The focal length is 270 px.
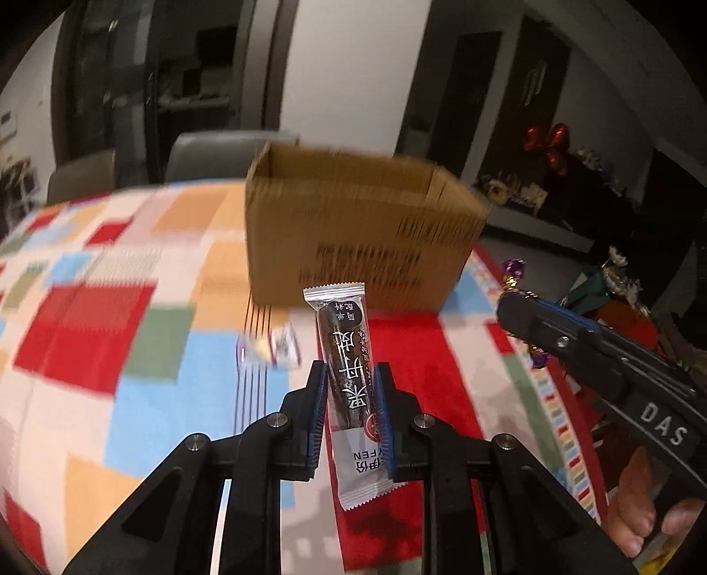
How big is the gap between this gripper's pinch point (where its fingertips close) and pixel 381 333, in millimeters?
182

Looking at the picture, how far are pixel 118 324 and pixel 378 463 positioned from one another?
32.9 cm

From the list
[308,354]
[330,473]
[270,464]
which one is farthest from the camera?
[308,354]

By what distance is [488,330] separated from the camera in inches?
13.54

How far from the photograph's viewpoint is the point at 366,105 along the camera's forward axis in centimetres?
106.5

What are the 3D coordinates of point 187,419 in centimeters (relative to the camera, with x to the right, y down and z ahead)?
(-14.7, 10.6, 19.6)

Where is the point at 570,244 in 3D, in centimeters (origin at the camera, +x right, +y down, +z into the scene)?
(253.1, -64.6, 232.4)

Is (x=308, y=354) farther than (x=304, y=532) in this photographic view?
Yes

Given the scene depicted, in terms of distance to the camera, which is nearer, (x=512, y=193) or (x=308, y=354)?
(x=308, y=354)

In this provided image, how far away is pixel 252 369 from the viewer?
0.814ft

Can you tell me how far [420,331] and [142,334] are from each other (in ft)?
1.09

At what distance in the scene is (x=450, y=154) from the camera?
2.58 m

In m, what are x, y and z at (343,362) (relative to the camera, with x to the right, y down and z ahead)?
(-0.003, 0.029, 0.124)

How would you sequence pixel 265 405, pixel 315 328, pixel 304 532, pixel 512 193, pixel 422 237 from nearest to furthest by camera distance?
pixel 304 532, pixel 265 405, pixel 422 237, pixel 315 328, pixel 512 193

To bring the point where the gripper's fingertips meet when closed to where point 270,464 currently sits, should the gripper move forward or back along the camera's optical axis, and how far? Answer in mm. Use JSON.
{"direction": "back", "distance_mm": 66}

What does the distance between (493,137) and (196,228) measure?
2506mm

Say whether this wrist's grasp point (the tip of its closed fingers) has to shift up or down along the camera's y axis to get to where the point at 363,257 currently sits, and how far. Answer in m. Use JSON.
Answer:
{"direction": "up", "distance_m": 0.077}

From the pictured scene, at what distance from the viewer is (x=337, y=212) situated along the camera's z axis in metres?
0.22

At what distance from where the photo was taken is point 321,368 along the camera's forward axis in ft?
0.38

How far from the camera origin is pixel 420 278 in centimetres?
29.2

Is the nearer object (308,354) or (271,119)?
(308,354)

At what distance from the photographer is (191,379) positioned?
224 millimetres

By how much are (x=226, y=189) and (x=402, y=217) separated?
0.47 metres

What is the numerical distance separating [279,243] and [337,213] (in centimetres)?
6.1

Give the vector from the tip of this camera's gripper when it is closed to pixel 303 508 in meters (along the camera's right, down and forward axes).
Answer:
(-0.037, 0.128, 0.035)

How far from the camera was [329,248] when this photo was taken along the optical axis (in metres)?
0.25

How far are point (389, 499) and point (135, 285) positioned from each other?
1.295 ft
